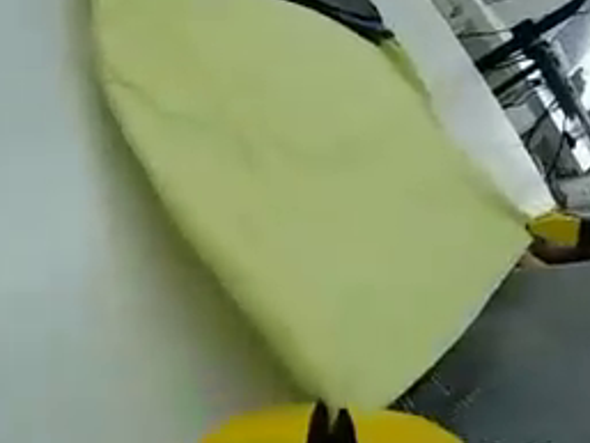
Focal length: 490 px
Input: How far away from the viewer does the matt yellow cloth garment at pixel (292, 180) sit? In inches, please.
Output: 7.8 inches
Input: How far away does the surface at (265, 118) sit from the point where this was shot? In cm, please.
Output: 21.0 centimeters
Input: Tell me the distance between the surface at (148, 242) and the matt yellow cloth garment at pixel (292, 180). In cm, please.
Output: 6.8 centimeters
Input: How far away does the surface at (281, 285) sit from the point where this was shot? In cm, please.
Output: 15.9 centimeters
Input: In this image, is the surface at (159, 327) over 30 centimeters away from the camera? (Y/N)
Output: N
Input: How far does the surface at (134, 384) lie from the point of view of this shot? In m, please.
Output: 0.128 meters
